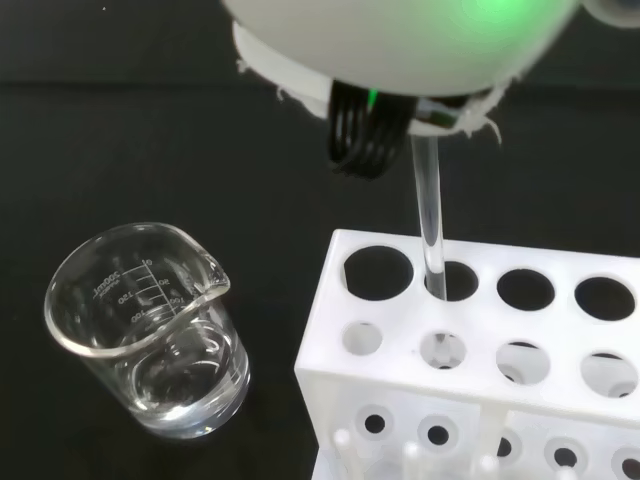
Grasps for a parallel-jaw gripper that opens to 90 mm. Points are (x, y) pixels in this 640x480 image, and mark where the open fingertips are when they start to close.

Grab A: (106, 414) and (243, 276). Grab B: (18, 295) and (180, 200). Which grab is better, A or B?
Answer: A

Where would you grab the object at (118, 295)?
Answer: [[57, 376], [236, 266]]

